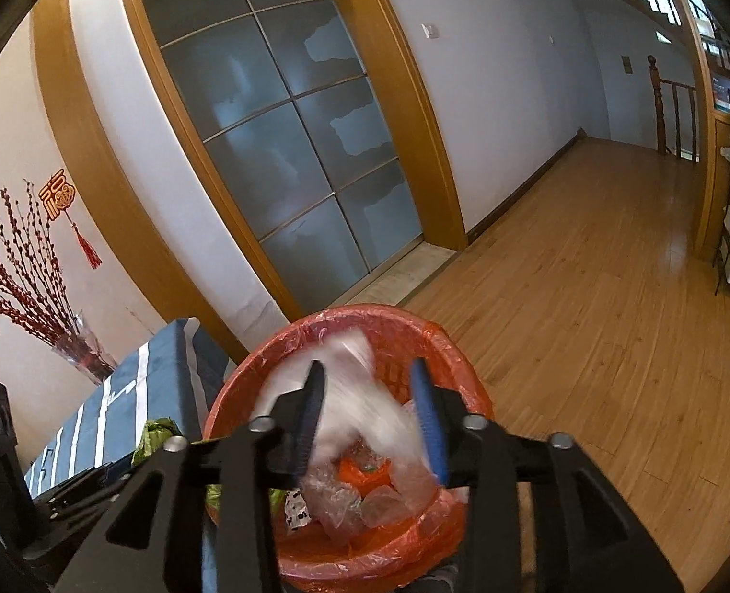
Of the surface at (469, 287) and the surface at (492, 348), the more distant from the viewpoint is the surface at (469, 287).
Going straight from the surface at (227, 74) to the surface at (355, 275) covers 4.0 ft.
The depth of the surface at (514, 179) is 5.8 ft.
The distance of the surface at (518, 203) from the surface at (514, 179) is about 0.6 ft.
